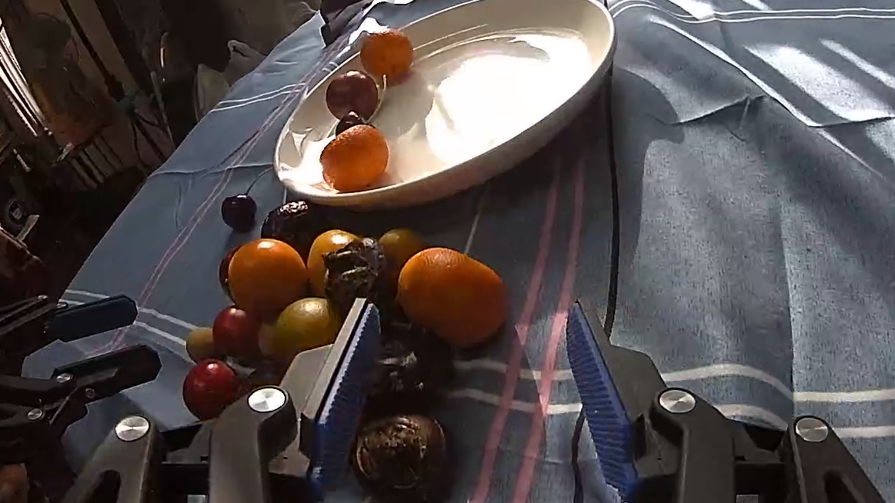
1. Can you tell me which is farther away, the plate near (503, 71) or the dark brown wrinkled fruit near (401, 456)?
plate
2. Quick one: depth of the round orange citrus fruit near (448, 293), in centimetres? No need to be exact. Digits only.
17
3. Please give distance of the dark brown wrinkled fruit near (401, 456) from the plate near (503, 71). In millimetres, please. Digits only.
274
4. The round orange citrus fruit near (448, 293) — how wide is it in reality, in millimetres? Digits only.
31
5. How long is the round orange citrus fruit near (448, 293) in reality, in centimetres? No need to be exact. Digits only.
4
